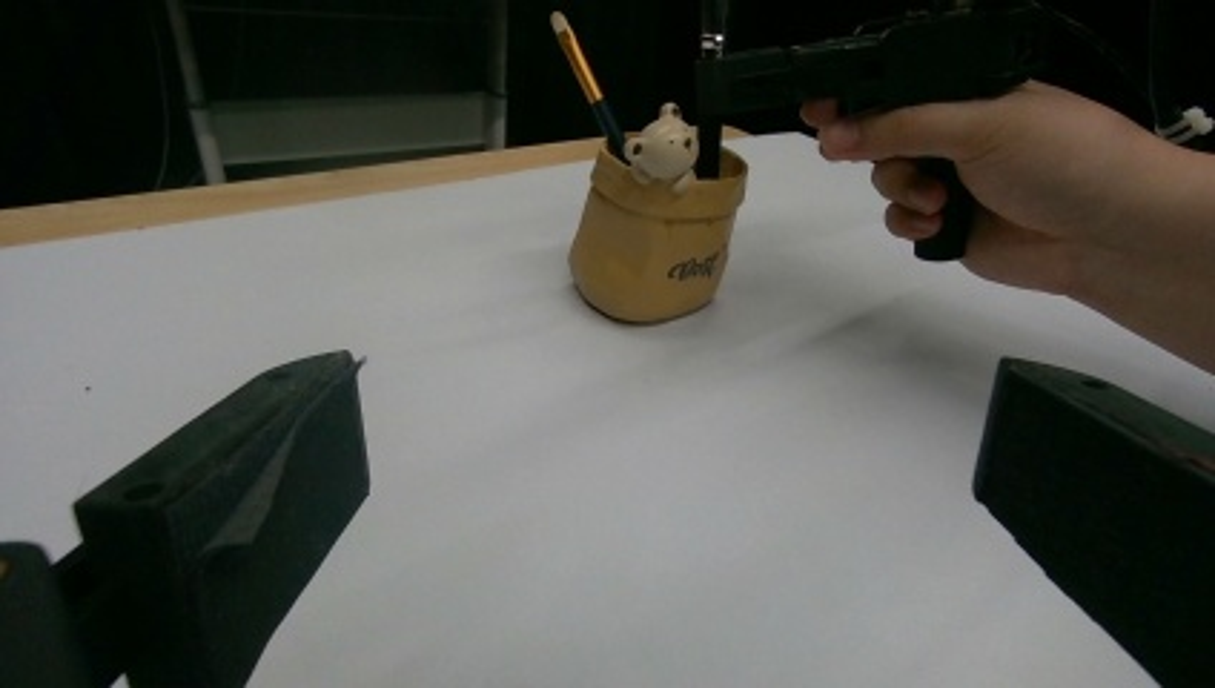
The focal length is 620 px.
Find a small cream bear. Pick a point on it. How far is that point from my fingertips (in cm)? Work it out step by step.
Where the fingertips would meet: at (661, 386), depth ≈ 11.4 cm
Small cream bear: at (663, 150), depth ≈ 26.3 cm
Forward = object depth - fingertip depth = 26.3 - 11.4 = 14.9 cm
Right of the fingertips ≈ 1.4 cm
Down from the fingertips ≈ -9.0 cm
Distance = √(forward² + right² + down²) = √(14.9² + 1.4² + (-9.0)²) = 17.5 cm
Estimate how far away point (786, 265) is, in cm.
40.3
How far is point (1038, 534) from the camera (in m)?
0.077
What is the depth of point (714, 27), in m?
0.283
